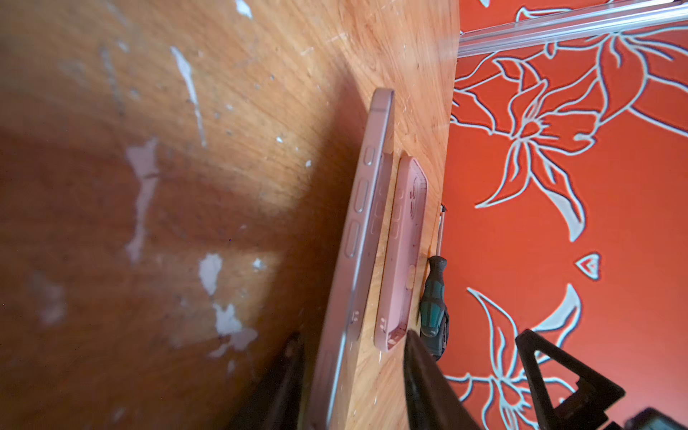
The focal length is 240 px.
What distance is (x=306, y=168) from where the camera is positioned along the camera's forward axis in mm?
94

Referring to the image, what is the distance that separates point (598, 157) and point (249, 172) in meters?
0.619

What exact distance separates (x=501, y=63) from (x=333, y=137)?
62.0 centimetres

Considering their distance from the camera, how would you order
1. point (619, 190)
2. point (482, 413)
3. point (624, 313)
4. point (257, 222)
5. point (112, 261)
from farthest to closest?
1. point (482, 413)
2. point (619, 190)
3. point (624, 313)
4. point (257, 222)
5. point (112, 261)

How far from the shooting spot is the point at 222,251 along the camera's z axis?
65 mm

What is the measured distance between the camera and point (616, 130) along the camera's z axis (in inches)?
17.28

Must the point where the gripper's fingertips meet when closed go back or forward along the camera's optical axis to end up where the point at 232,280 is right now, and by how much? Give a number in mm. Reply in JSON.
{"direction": "back", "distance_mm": 25}

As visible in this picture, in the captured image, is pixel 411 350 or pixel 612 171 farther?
pixel 612 171

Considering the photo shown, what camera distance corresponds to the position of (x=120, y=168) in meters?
0.045

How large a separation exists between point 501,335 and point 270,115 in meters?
0.567

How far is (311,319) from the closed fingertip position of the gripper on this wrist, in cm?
2.0

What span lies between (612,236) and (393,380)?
461mm

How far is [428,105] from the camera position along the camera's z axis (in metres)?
0.291

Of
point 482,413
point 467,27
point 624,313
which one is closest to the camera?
point 624,313

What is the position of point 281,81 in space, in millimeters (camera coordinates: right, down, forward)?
(-22, -38, 79)

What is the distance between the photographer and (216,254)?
0.064 m

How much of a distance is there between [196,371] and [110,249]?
36 millimetres

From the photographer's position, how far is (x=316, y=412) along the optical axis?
0.068m

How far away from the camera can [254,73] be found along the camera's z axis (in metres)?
0.070

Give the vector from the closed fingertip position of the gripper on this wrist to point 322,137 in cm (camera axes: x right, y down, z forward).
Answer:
(-1.1, -7.8, 0.8)

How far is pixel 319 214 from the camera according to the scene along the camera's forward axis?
0.104 metres

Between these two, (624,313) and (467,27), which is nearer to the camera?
(624,313)

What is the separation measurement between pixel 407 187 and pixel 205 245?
16.5cm

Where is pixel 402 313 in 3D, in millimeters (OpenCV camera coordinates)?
(48, 90, 217)

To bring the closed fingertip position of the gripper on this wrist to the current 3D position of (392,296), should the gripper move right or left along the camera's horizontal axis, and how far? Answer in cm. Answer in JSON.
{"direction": "right", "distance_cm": 3.4}

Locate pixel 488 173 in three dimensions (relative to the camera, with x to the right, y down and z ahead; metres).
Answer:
(0.299, -0.067, 0.520)
